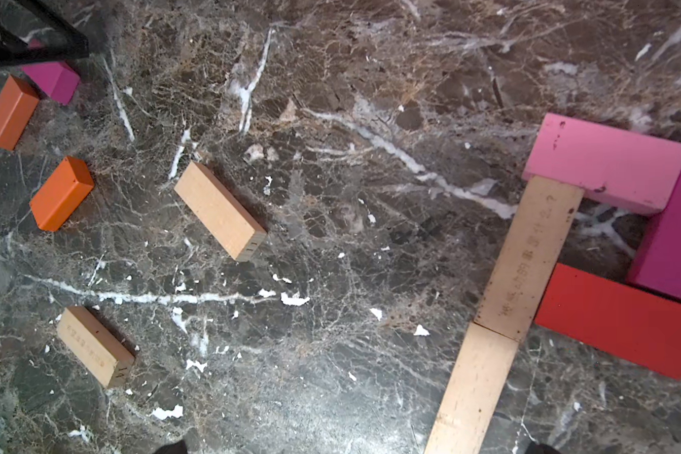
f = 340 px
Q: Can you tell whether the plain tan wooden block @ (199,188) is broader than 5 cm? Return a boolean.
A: false
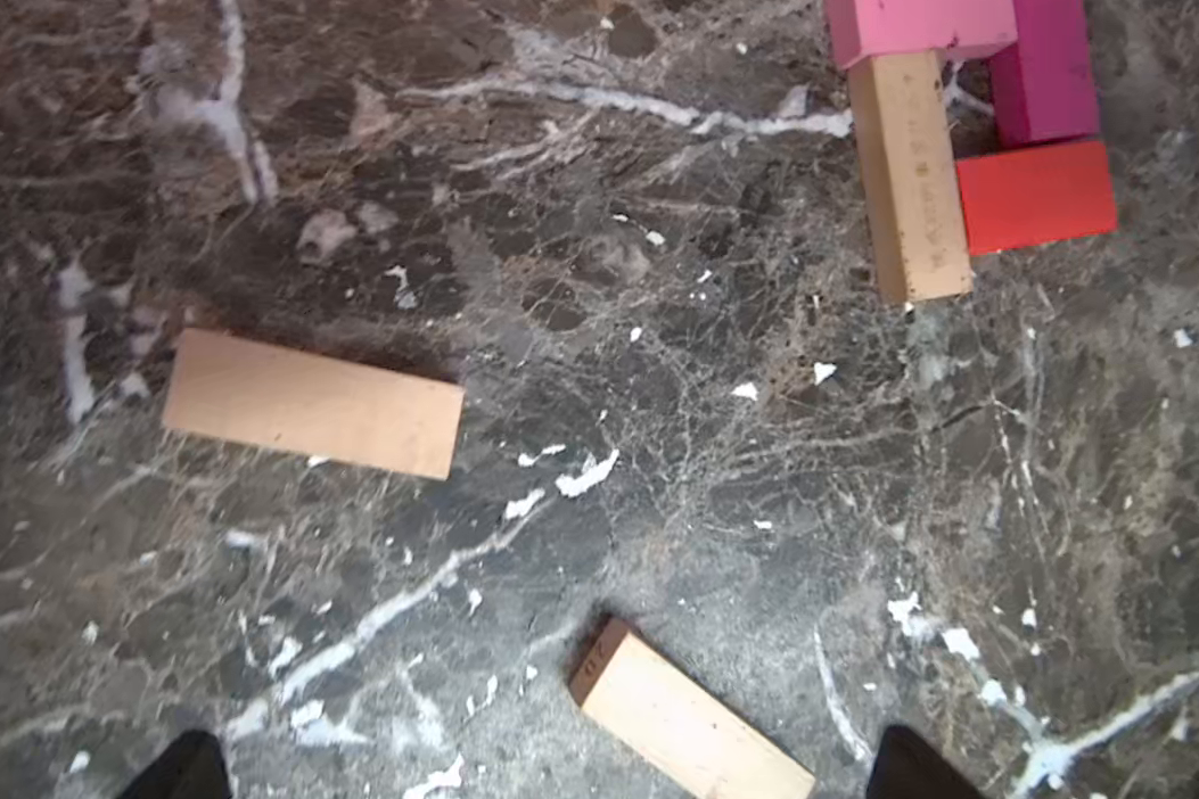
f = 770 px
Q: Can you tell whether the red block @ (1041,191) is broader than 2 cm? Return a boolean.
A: true
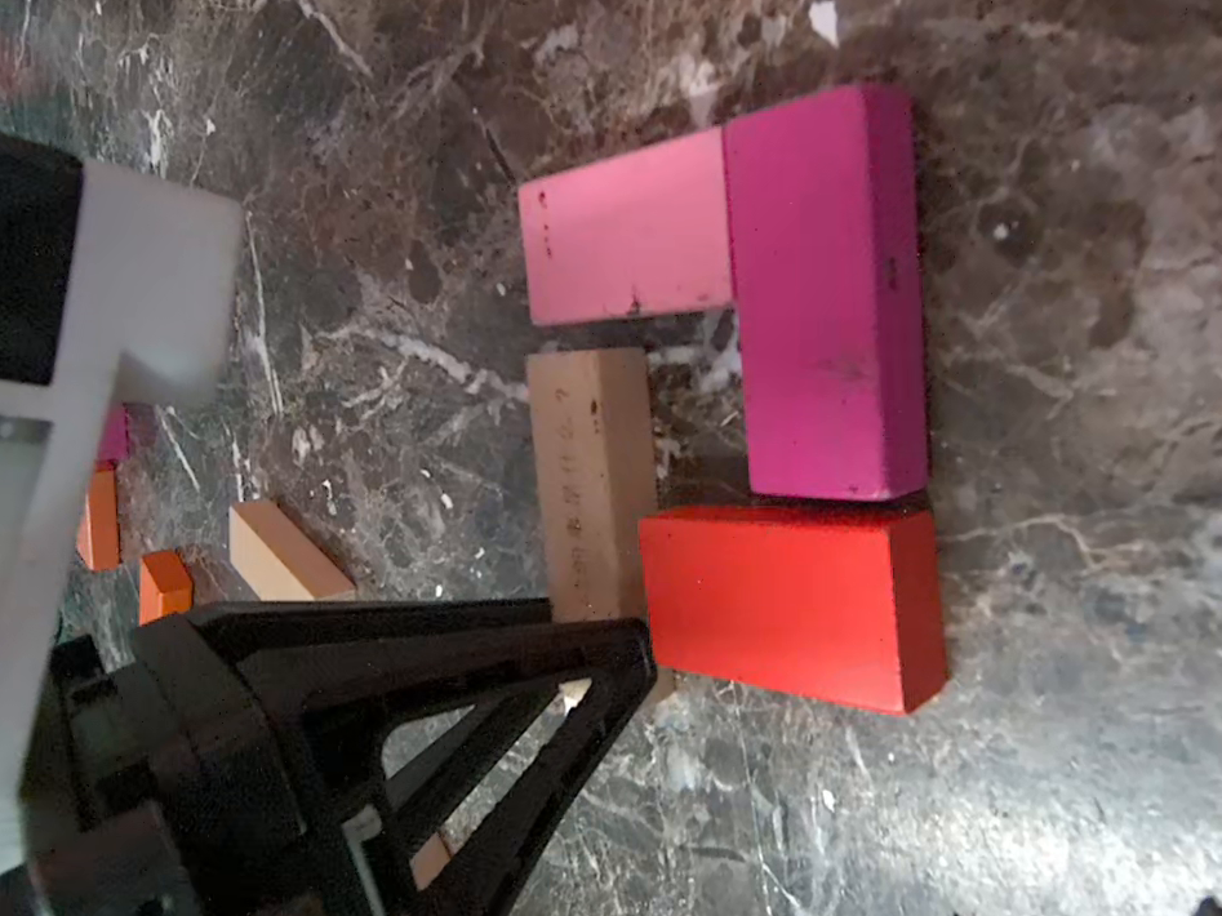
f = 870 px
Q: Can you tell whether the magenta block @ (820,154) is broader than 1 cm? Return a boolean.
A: true
